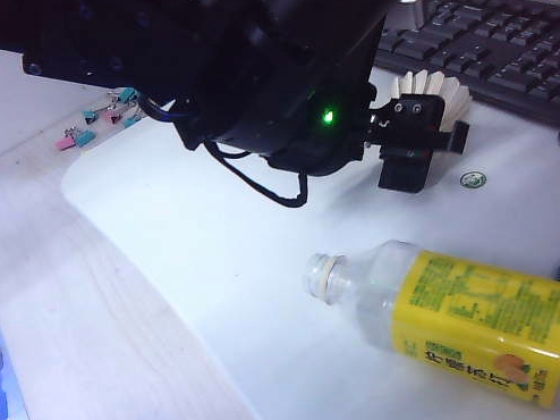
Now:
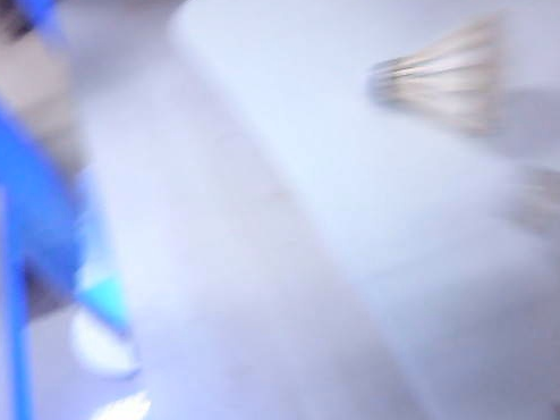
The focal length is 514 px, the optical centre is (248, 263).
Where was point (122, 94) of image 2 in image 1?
[22, 253]
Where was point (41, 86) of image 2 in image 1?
out of view
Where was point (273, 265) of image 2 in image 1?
[167, 372]
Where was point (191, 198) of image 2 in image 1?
[91, 330]
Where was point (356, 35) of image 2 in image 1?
[205, 177]
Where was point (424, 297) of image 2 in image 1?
[275, 370]
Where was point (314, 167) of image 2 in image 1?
[183, 284]
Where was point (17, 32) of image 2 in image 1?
out of view
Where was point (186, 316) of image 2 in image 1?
out of view
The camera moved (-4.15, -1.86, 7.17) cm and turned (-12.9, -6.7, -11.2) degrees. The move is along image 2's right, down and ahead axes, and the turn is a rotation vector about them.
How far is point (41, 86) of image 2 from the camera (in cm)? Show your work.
In image 1: out of view, so can't triangulate
Depth ≈ 198.7 cm
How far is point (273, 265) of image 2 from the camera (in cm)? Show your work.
In image 1: (167, 372)
Lens distortion: small
Corrected for the turn = (167, 372) rotated by (12.9, 6.7, 11.2) degrees = (221, 243)
Parallax in x = 221 - 273 = -52 px
Pixels from centre = 221 - 248 = -27 px
Depth = (focal length * move right - pixels from centre * move ahead) / parallax = (514 * (-4.15) - (-27) * 7.17) / (-52) = (-2133.1 - (-193.59)) / (-52) = -1939.51 / (-52) = 37.3 cm
